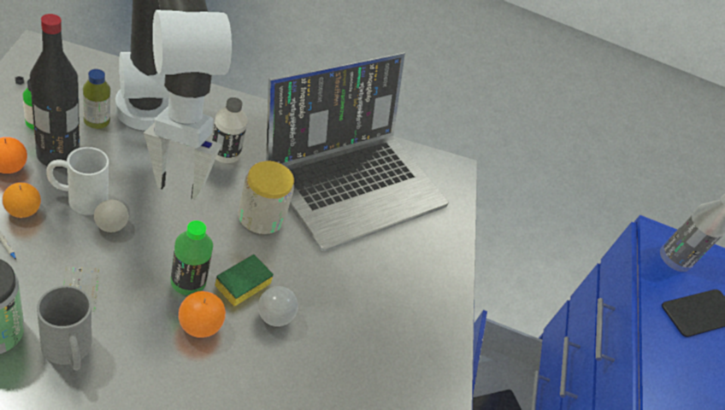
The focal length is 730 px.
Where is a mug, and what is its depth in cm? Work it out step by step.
Location: (84, 184)
Opposite edges: (68, 156), (104, 200)
Size in the image = √((104 - 68)² + (200 - 156)²) = 57 px
Real size ≈ 9.5 cm
Distance = focal length · real size / size in the image = 730 · 9.5 / 57 = 121.7 cm
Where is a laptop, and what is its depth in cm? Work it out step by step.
Location: (346, 150)
Opposite edges: (324, 67), (372, 233)
Size in the image = √((372 - 324)² + (233 - 67)²) = 173 px
Real size ≈ 33.6 cm
Distance = focal length · real size / size in the image = 730 · 33.6 / 173 = 141.8 cm
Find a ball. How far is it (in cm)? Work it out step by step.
Location: (278, 306)
Opposite edges: (264, 320), (291, 292)
Size in the image = √((291 - 264)² + (320 - 292)²) = 39 px
Real size ≈ 6.4 cm
Distance = focal length · real size / size in the image = 730 · 6.4 / 39 = 119.8 cm
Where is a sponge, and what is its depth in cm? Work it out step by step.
Location: (244, 279)
Opposite edges: (222, 292), (265, 266)
Size in the image = √((265 - 222)² + (292 - 266)²) = 50 px
Real size ≈ 8.8 cm
Distance = focal length · real size / size in the image = 730 · 8.8 / 50 = 128.5 cm
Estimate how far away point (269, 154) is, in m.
1.442
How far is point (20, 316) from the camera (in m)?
1.075
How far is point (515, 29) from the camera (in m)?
3.438
